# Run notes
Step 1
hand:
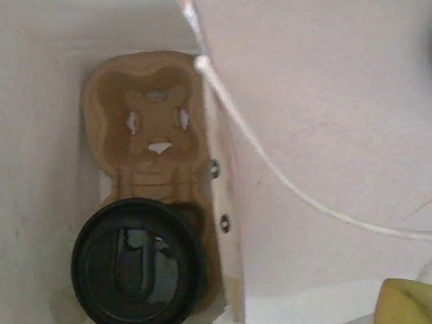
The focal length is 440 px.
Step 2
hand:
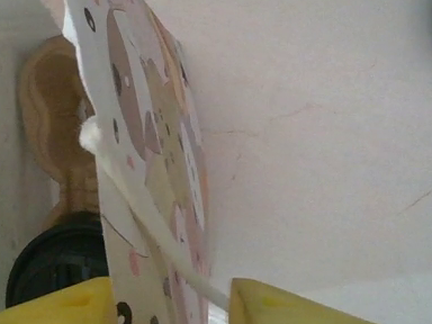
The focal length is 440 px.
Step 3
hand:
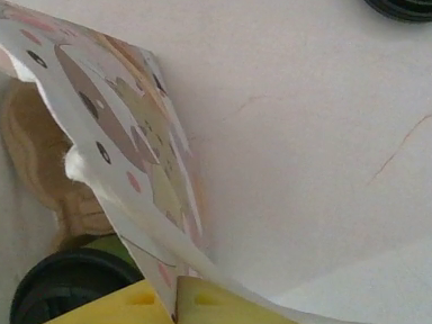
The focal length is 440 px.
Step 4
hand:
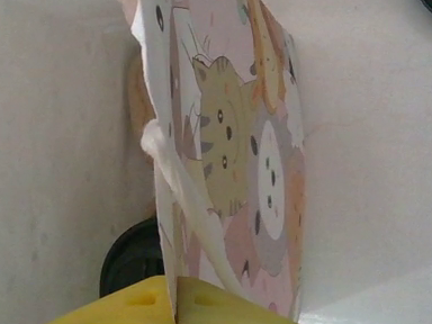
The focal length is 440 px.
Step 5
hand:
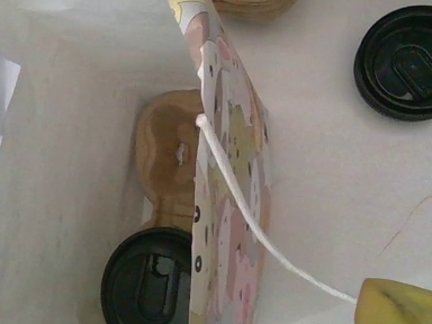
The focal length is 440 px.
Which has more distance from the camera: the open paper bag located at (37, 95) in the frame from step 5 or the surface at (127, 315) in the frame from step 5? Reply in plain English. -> The surface at (127, 315) in the frame from step 5, I'd say.
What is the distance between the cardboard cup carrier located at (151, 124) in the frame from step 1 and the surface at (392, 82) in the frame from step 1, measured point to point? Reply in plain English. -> They're about 0.212 meters apart.
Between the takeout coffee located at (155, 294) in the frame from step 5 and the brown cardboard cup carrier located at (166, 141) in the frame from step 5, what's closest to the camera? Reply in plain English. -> The takeout coffee sits closer.
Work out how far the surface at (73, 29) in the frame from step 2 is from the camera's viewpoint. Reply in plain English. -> Approximately 0.072 meters.
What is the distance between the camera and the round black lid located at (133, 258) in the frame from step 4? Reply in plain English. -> That's 0.229 meters.
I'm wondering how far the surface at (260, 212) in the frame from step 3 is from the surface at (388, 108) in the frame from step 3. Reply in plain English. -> 0.117 meters or so.
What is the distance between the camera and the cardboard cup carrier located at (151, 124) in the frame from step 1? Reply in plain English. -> That's 0.398 meters.
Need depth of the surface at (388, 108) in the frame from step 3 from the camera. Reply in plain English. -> I'd say 0.324 meters.
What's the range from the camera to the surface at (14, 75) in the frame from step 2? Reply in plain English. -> The camera is 0.288 meters from the surface at (14, 75) in the frame from step 2.
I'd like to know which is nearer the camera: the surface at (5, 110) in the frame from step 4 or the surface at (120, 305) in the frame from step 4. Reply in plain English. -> Going with the surface at (120, 305) in the frame from step 4.
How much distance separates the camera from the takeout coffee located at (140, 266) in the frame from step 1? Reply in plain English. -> The takeout coffee located at (140, 266) in the frame from step 1 sits about 0.277 meters away.
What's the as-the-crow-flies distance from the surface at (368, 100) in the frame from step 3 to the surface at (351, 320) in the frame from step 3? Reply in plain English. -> The distance is about 0.161 meters.
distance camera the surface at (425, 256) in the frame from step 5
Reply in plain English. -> About 0.383 meters from the camera.
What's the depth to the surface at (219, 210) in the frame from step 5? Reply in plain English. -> Its depth is about 0.187 meters.
